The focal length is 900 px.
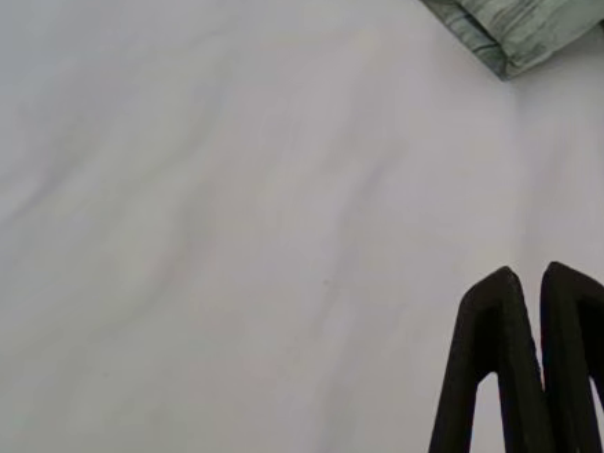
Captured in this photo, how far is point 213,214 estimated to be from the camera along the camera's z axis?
32.7 centimetres

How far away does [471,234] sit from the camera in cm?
30.2

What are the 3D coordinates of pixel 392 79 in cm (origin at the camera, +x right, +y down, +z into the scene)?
(3.6, -5.5, 34.8)

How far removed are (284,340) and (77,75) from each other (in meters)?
0.150

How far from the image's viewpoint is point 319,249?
1.018ft

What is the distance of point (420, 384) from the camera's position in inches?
10.79

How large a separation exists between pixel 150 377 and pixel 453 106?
14.5 centimetres

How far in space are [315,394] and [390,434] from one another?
27mm

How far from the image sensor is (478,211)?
307 millimetres

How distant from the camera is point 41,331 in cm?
31.4

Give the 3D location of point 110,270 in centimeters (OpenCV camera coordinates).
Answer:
(-6.4, 1.6, 32.2)

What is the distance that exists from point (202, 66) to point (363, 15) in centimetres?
6.6

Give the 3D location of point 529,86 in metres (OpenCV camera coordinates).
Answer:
(0.085, -0.052, 0.336)

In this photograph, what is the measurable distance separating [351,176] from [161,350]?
8.9 centimetres

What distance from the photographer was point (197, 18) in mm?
385

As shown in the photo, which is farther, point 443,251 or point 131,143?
point 131,143

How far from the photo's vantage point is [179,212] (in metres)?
0.330

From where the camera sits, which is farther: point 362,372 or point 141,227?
point 141,227

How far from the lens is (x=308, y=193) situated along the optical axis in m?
0.325

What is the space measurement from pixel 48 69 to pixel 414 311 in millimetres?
184
